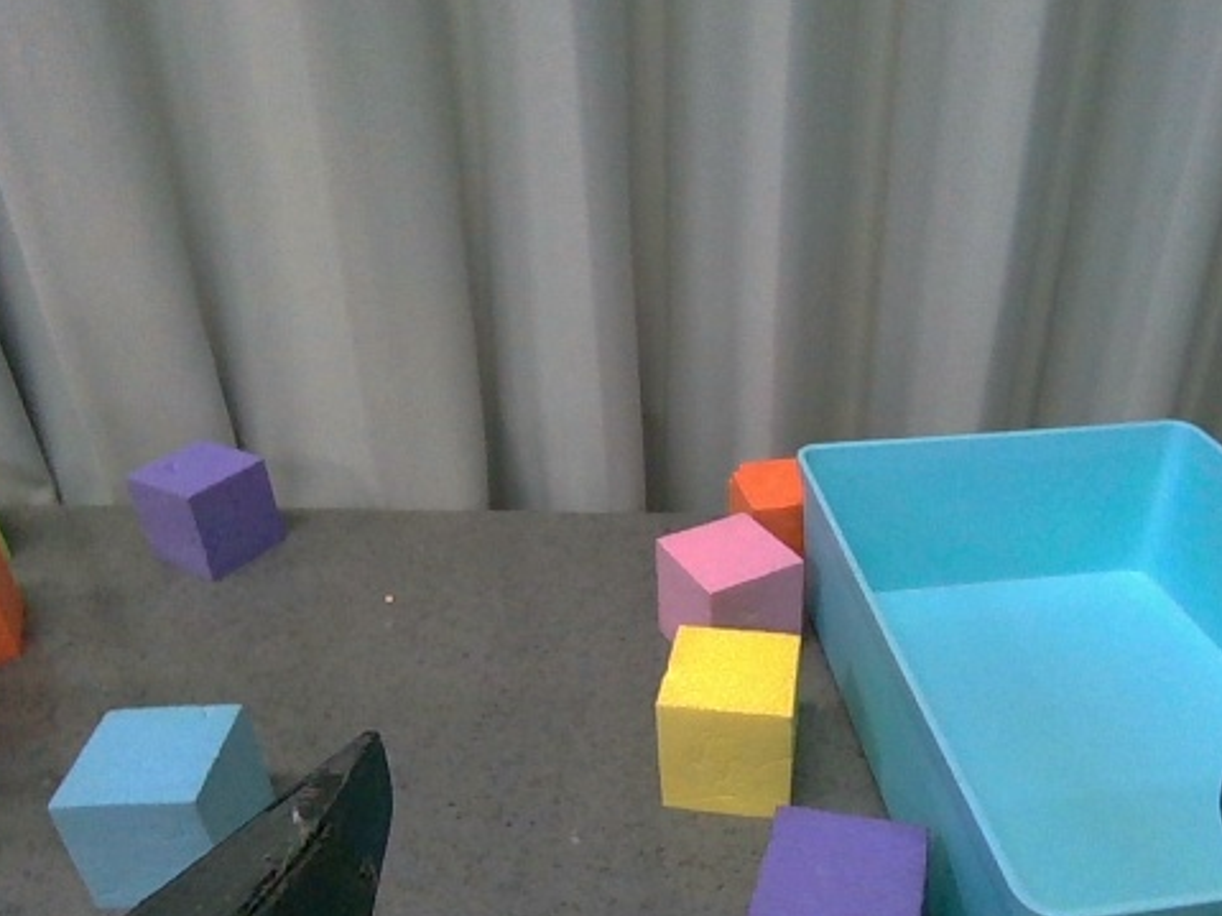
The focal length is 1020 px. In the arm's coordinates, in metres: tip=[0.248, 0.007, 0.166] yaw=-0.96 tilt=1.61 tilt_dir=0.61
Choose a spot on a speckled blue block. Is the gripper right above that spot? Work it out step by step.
Speckled blue block: at (167, 782)
Going straight down, the gripper lands: below the picture
Error right in the picture ≈ -0.225 m
Error up in the picture ≈ 0.228 m
Picture right, in the arm's axes = (cos(yaw), sin(yaw)) = (cos(-0.96), sin(-0.96)) = (0.574, -0.819)
Picture up, in the arm's axes = (-sin(yaw), cos(yaw)) = (0.819, 0.574)
Move = error right × picture right + error up × picture up = -0.225 × (0.574, -0.819) + 0.228 × (0.819, 0.574) = (0.058, 0.315) m
Target = tip + move = (0.248, 0.007) + (0.058, 0.315) = (0.306, 0.322) m
Distance to move = √(0.058² + 0.315²) = 0.320 m
Lined up (within 0.02 m)? 0.320 ≥ 0.02, so no
